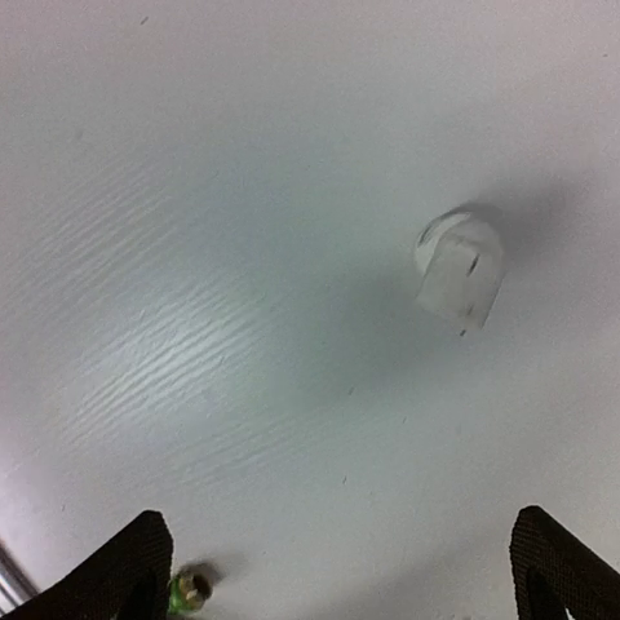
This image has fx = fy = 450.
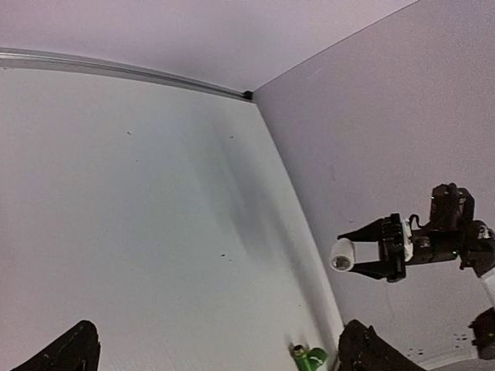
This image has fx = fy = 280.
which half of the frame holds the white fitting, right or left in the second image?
right
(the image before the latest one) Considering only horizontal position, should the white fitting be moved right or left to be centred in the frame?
left
